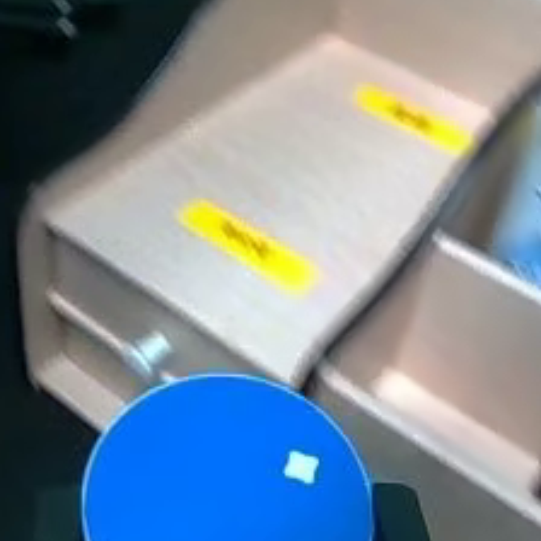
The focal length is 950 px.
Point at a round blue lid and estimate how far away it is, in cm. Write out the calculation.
Pixel: (225, 515)
Opposite edges: (83, 514), (370, 514)
Apparent span = 370 - 83 = 287 px
Actual span ≈ 4.6 cm
Distance = focal length · actual span / apparent span = 950 · 4.6 / 287 = 15.2 cm
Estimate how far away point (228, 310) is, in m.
0.291
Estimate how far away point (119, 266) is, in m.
0.303
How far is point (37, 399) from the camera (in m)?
0.360
